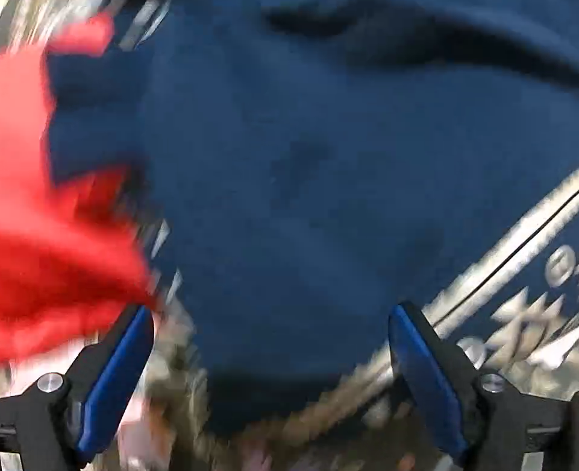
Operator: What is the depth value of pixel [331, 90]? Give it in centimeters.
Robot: Estimated at 12.2 centimeters.
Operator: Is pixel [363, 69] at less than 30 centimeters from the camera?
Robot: Yes
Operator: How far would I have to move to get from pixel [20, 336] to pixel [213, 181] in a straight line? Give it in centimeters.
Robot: Somewhere around 11.6 centimeters.
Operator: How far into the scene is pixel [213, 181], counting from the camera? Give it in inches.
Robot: I'd estimate 4.4 inches.
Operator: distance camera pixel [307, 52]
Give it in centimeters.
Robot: Depth: 12.5 centimeters.
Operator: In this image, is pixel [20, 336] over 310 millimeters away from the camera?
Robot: No
